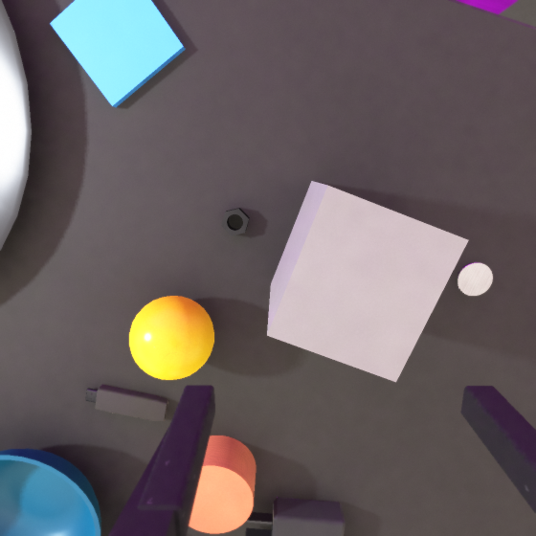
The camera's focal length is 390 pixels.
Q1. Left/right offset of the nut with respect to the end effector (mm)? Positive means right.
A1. -38

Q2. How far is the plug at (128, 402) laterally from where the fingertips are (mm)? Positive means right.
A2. -101

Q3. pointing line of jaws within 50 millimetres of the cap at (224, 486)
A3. No.

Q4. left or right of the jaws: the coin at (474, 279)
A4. right

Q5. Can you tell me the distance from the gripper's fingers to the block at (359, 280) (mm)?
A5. 56

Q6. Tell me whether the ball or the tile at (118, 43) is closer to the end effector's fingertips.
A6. ball

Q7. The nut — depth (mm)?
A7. 204

